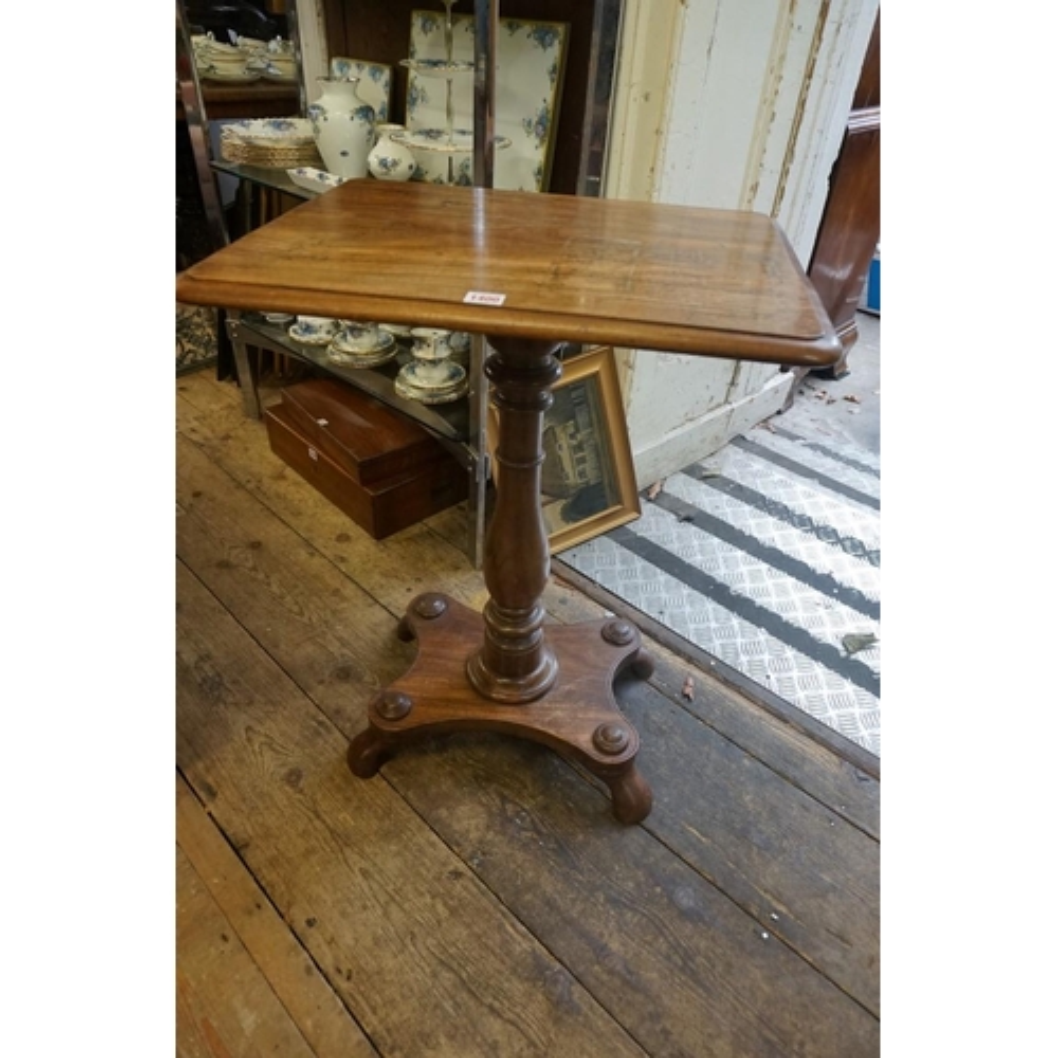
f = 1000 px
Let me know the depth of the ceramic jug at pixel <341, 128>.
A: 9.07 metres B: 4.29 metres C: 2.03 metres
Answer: C
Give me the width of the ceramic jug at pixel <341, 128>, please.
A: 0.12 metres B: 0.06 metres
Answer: A
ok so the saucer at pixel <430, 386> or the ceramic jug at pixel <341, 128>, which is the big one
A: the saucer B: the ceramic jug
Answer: B
